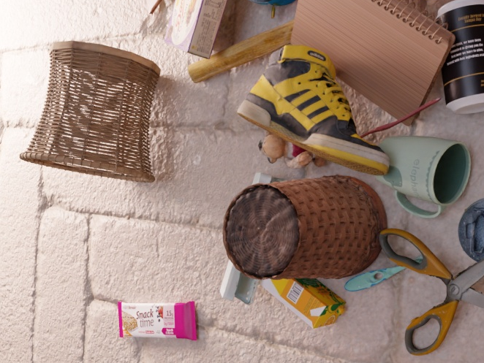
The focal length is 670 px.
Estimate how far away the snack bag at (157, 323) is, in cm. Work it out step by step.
Opposite edges: (118, 321), (197, 320)
Physical span ≈ 14.1 cm
Apparent span = sqrt((197 - 118)^2 + (321 - 320)^2) = 79 px
Depth = focal length * physical span / apparent span = 670 * 14.1 / 79 = 119.6 cm
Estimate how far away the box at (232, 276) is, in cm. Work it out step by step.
Opposite edges: (269, 174), (233, 300)
Physical span ≈ 19.8 cm
Apparent span = sqrt((269 - 233)^2 + (300 - 174)^2) = 131 px
Depth = focal length * physical span / apparent span = 670 * 19.8 / 131 = 101.3 cm
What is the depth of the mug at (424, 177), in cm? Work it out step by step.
Opposite edges: (377, 177), (469, 177)
Physical span ≈ 12.0 cm
Apparent span = 469 - 377 = 92 px
Depth = focal length * physical span / apparent span = 670 * 12.0 / 92 = 87.4 cm
